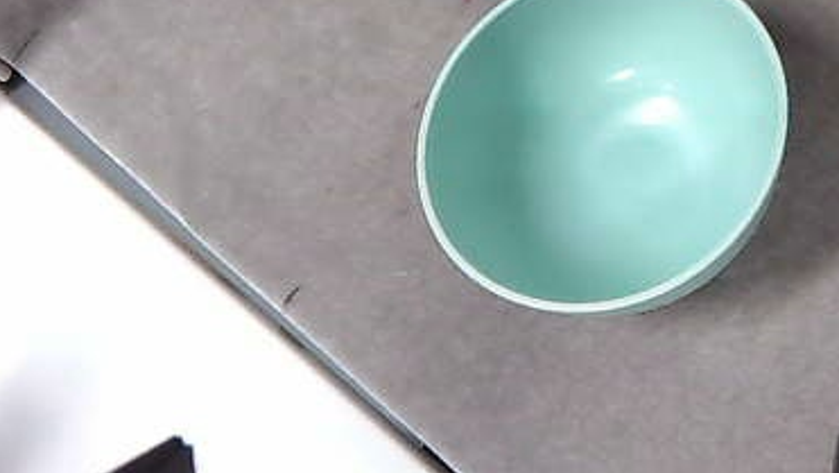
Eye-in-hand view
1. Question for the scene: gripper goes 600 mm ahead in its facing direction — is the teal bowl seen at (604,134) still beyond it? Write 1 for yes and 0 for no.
0
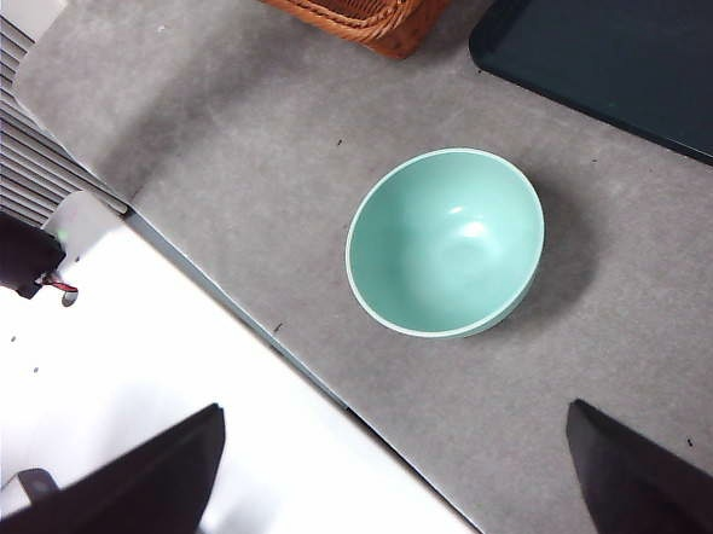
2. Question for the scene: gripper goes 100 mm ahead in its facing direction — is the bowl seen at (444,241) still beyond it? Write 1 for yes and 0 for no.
1
